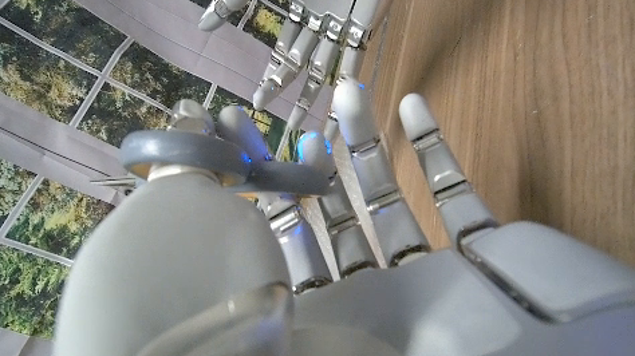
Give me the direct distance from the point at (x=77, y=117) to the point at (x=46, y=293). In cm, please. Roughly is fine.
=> 31 centimeters.
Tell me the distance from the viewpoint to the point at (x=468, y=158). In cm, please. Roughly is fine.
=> 27 centimeters.
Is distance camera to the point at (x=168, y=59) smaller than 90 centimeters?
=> Yes.
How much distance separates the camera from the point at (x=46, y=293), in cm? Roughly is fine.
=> 49 centimeters.
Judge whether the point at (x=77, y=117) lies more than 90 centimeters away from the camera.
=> No.
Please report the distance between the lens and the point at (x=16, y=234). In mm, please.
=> 487 millimeters.
